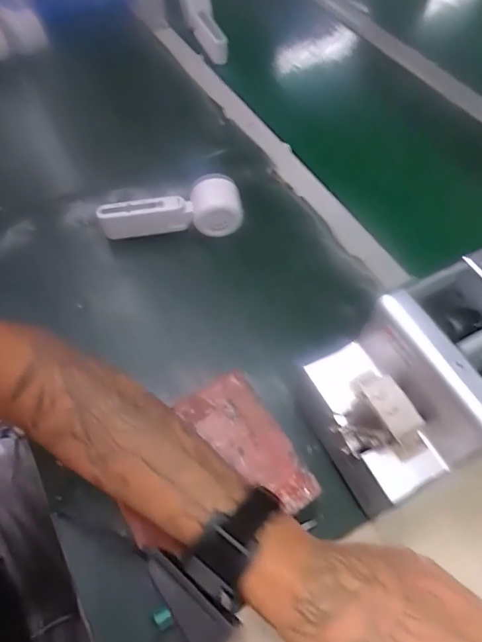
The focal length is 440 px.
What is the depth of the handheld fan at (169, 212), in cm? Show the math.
Opposite edges: (105, 234), (240, 198)
Actual span ~ 16.3 cm
Apparent span = sqrt((240 - 105)**2 + (234 - 198)**2) = 140 px
Depth = focal length * actual span / apparent span = 440 * 16.3 / 140 = 51.2 cm
